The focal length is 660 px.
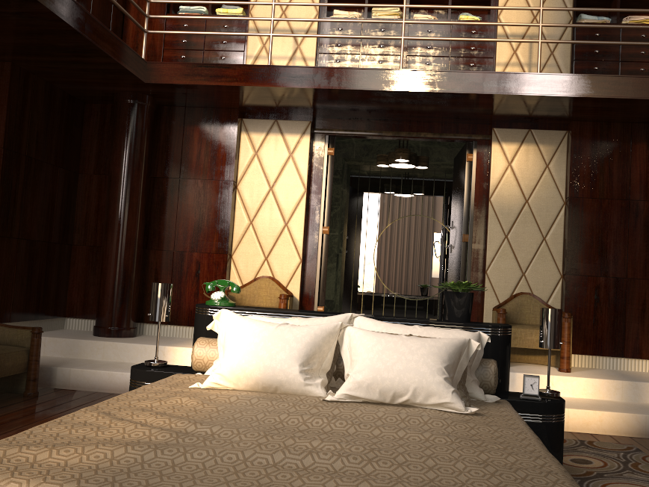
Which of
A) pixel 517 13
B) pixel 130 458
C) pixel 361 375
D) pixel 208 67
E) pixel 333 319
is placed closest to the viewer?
pixel 130 458

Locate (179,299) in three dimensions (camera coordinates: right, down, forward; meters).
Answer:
(-1.19, 0.46, 5.50)

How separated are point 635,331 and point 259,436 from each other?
412cm

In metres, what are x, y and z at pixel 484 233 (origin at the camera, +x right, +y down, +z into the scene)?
(1.32, -0.08, 5.43)

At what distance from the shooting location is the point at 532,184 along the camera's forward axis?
17.3 feet

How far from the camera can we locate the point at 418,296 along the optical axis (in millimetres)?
7232

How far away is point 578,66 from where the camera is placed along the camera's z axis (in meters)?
5.35

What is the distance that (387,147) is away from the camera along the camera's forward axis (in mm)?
7057

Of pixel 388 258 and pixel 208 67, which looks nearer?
pixel 208 67

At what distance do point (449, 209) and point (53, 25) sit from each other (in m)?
4.57

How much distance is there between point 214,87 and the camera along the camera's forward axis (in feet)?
16.3

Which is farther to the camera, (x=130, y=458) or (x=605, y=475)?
(x=605, y=475)

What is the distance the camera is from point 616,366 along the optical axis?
5045 mm

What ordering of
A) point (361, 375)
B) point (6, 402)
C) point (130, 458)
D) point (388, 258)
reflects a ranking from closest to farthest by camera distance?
point (130, 458) → point (361, 375) → point (6, 402) → point (388, 258)

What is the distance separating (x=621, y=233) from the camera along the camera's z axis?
507cm

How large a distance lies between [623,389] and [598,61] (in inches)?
104

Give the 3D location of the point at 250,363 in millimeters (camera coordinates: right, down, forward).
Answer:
(-274, 445, 2472)

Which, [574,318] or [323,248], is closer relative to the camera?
[574,318]

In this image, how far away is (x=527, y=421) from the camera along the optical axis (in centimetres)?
280

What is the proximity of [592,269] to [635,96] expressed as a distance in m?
1.35

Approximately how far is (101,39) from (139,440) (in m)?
3.26

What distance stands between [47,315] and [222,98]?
221 centimetres

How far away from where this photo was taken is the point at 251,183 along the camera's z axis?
5577 millimetres
